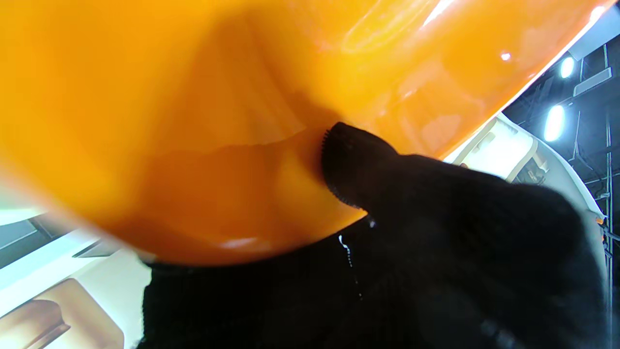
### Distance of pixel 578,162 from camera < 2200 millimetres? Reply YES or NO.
NO

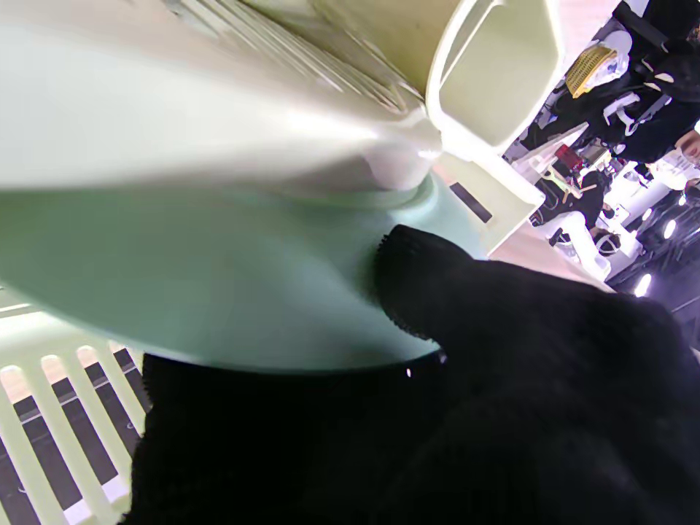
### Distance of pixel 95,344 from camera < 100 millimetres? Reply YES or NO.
NO

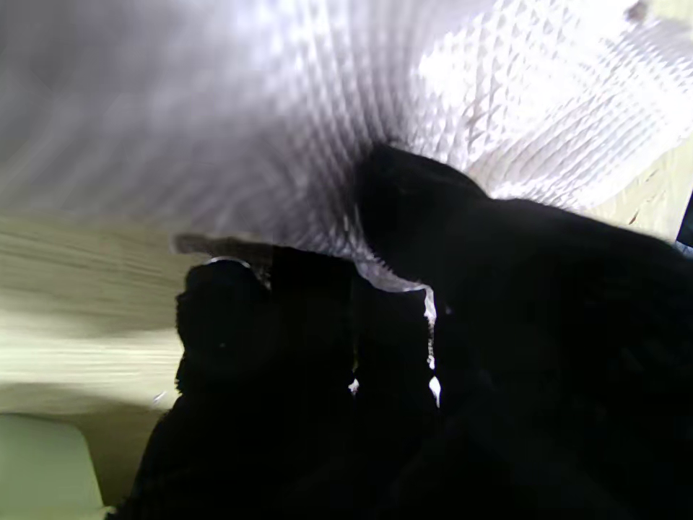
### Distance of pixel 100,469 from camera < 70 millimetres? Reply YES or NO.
NO

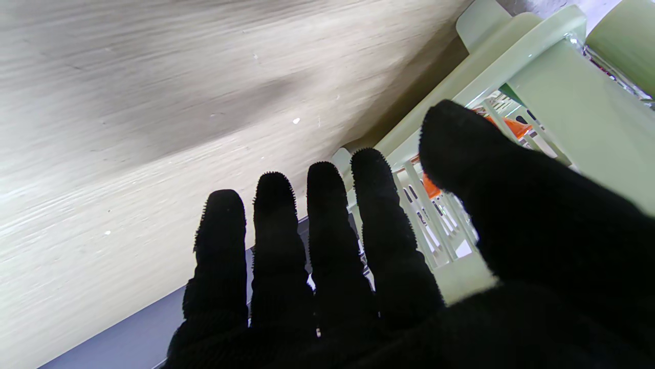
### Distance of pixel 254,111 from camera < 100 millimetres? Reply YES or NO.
NO

